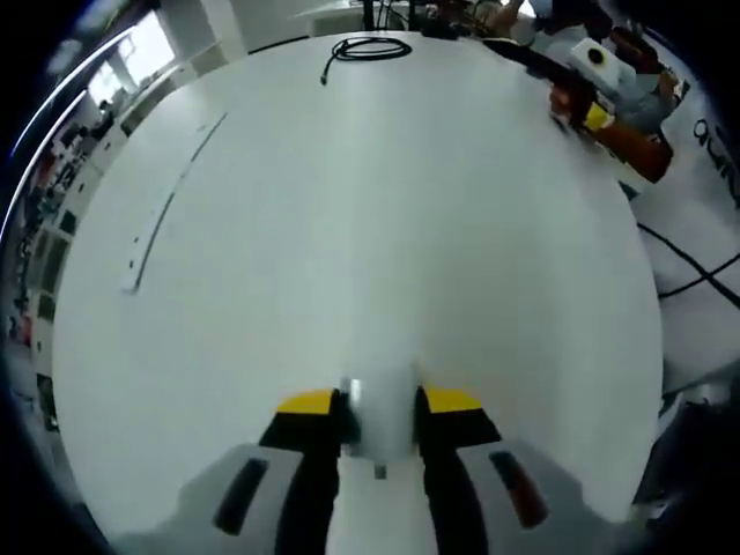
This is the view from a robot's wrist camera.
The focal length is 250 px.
- Depth reading at point (271, 213), in centimetres?
- Roughly 18.2 cm
- Depth reading at point (235, 229), in centimetres?
- Roughly 17.9 cm
- Depth reading at point (423, 149), in centimetres?
- Roughly 19.8 cm
- Depth reading at point (443, 73), in centimetres?
- Roughly 26.7 cm
- Depth reading at point (372, 97), in centimetres?
- Roughly 23.8 cm
- Depth reading at point (243, 250), in centimetres?
- Roughly 17.2 cm
- Say the depth of point (205, 176). Give it in centimetres.
- Roughly 21.1 cm
